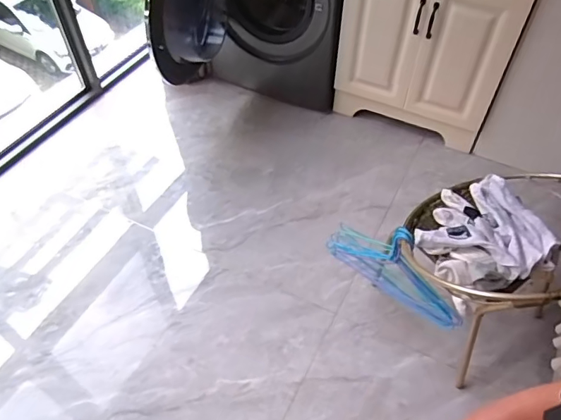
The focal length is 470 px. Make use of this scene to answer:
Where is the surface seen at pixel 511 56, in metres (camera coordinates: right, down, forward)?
(0.783, -0.519, 1.585)

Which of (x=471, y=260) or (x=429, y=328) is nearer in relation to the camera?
(x=471, y=260)

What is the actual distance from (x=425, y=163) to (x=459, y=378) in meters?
0.82

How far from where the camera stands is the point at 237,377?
1.31 metres

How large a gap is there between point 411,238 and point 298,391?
51.7 cm

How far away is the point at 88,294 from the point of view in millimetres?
1513

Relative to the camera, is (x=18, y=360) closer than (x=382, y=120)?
Yes

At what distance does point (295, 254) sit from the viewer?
156.9 cm

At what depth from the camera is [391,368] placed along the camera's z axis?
4.363 feet

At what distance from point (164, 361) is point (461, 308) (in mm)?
811

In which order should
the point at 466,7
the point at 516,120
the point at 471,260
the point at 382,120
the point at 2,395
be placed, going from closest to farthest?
the point at 471,260
the point at 2,395
the point at 466,7
the point at 516,120
the point at 382,120

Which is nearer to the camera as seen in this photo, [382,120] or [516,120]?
[516,120]

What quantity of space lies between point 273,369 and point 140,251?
0.58m

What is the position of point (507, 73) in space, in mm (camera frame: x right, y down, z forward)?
(794, -476, 1635)

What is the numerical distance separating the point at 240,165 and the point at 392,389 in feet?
3.28

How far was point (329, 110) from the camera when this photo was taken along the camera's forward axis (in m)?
2.03

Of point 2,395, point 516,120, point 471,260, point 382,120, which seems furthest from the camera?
point 382,120

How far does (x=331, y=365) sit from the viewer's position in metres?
1.33

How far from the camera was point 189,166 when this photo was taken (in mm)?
1810

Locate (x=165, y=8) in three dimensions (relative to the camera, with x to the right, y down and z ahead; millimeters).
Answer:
(-380, -666, 1580)

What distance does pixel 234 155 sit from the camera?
188.0 centimetres

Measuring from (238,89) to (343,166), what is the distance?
641 millimetres

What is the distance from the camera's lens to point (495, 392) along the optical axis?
1.26 meters
